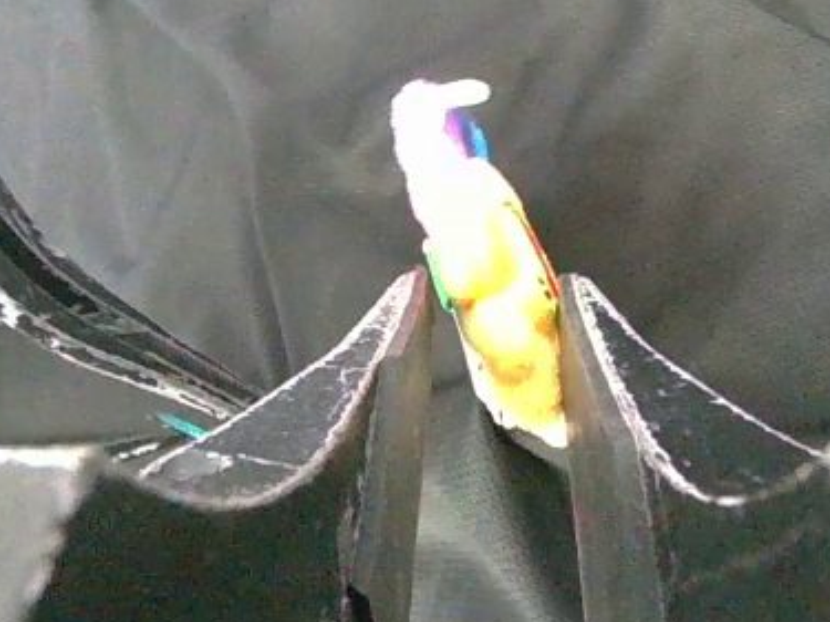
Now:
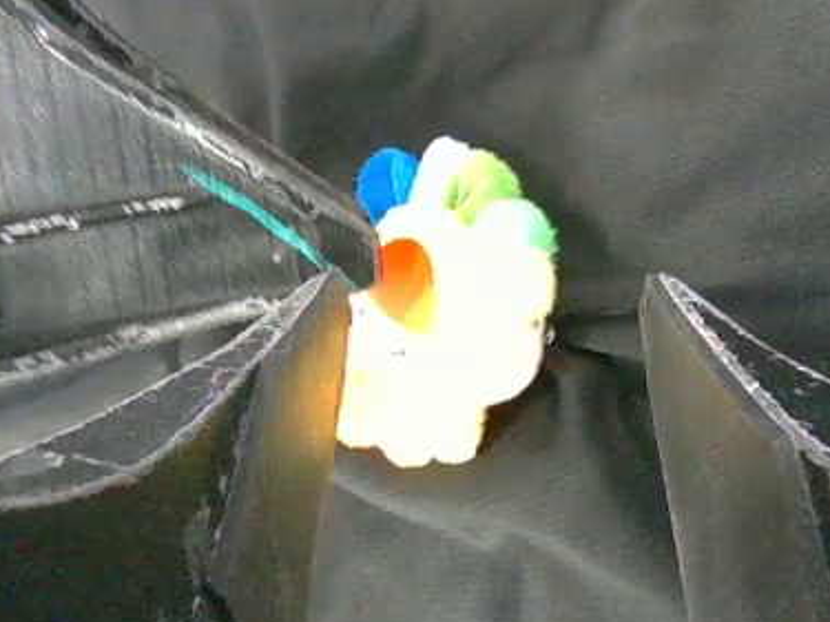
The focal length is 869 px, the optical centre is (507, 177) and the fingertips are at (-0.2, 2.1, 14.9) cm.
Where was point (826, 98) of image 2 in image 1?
[774, 230]
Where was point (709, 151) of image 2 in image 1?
[664, 277]
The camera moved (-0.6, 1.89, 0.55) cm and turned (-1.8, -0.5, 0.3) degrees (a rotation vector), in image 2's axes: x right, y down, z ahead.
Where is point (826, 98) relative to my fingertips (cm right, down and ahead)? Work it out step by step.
In image 1: (774, 230)
Lens distortion: small
Corrected for the turn = (774, 230) rotated by (1.8, 0.5, -0.3) degrees = (782, 201)
Parallax in y = 201 − 98 = 103 px
Pixels from centre = 201 − 177 = 24 px
Depth = (focal length × move down − pixels from centre × move ahead) / parallax = (869 × 1.89 − 24 × 0.55) / 103 = (1642.41 − 13.2) / 103 = 1629.21 / 103 = 15.8 cm
Right of the camera = (x − centre x) × depth / focal length = (826 − 507) × 15.8 / 869 = 5.8 cm
Down from the camera = (y − centre y) × depth / focal length = (98 − 177) × 15.8 / 869 = -1.4 cm
Offset = (right, down, depth) − fingertips = (5.8, -1.4, 15.8) − (-0.2, 2.1, 14.9) = (6.0, -3.5, 0.9) cm
Between the fingers? no
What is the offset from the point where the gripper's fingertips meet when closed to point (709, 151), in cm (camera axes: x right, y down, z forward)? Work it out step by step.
In image 1: (664, 277)
Lens distortion: small
Corrected for the turn = (664, 277) rotated by (1.8, 0.5, -0.3) degrees = (672, 249)
Parallax in y = 249 − 151 = 98 px
Pixels from centre = 249 − 177 = 72 px
Depth = (focal length × move down − pixels from centre × move ahead) / parallax = (869 × 1.89 − 72 × 0.55) / 98 = (1642.41 − 39.6) / 98 = 1602.81 / 98 = 16.4 cm
Right of the camera = (x − centre x) × depth / focal length = (709 − 507) × 16.4 / 869 = 3.8 cm
Down from the camera = (y − centre y) × depth / focal length = (151 − 177) × 16.4 / 869 = -0.5 cm
Offset = (right, down, depth) − fingertips = (3.8, -0.5, 16.4) − (-0.2, 2.1, 14.9) = (4.0, -2.6, 1.5) cm
Between the fingers? no
